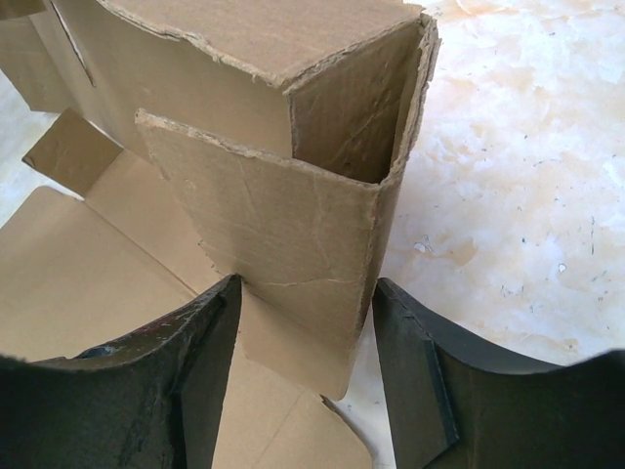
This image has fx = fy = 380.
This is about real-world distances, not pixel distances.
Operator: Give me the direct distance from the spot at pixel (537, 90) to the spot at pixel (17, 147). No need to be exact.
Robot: That's roughly 47 centimetres.
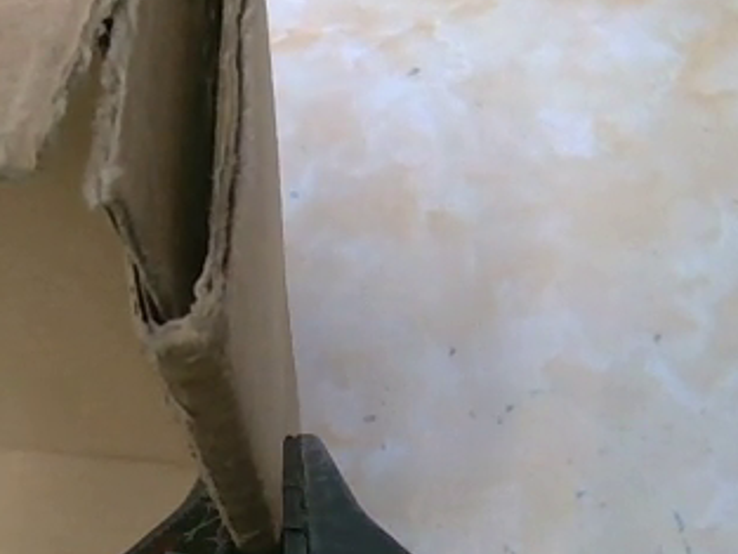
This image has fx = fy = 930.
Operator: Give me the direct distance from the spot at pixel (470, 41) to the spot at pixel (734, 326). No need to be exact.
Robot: That's roughly 11 centimetres.
